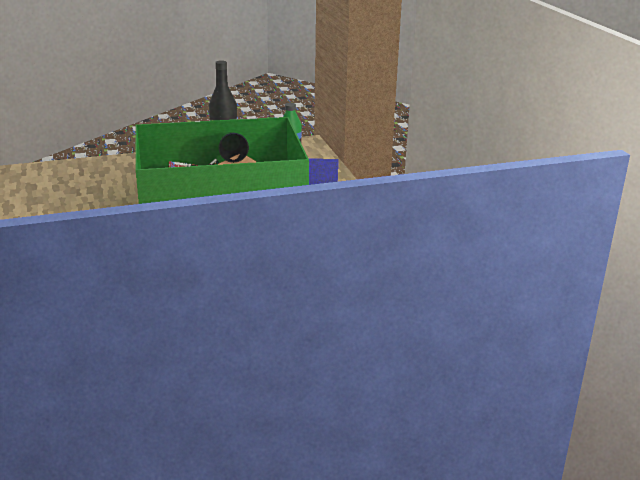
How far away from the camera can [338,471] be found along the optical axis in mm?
1257

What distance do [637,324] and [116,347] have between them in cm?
108.2

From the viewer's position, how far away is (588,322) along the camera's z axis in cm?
127.1

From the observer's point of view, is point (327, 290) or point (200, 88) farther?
point (200, 88)

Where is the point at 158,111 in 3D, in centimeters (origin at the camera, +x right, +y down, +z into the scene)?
(-103.8, -82.6, 525.3)

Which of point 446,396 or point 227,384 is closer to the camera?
point 227,384

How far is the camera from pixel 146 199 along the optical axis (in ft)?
6.200

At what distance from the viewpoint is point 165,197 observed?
6.223ft

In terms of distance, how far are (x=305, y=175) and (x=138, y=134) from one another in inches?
19.16

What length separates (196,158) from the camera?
7.159ft

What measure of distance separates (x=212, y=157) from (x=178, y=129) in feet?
0.392

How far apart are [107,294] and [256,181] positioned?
954 mm

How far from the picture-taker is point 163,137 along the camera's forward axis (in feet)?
7.011

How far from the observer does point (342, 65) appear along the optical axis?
3.632m

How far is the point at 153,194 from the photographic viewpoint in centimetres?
188.7

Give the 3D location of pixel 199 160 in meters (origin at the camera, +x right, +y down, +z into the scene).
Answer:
(-0.322, -0.213, 2.186)

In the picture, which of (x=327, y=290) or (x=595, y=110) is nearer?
(x=327, y=290)
